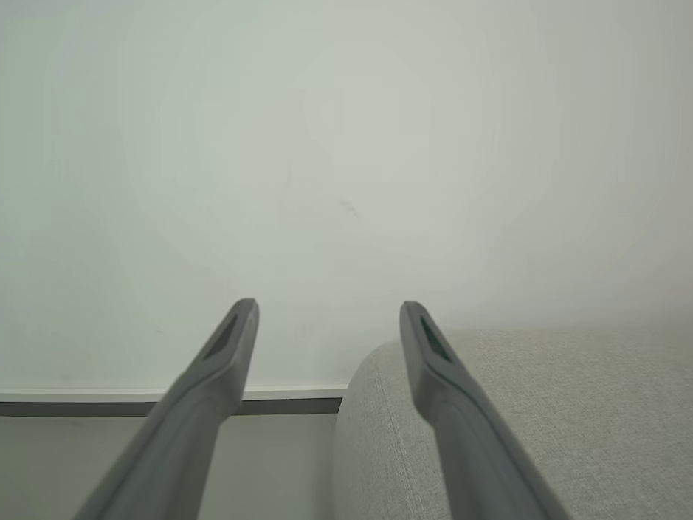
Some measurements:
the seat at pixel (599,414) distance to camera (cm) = 28
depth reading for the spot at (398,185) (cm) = 60
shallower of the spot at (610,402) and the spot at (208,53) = spot at (610,402)
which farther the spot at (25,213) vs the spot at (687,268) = spot at (687,268)
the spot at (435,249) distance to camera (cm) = 65
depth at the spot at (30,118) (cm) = 51
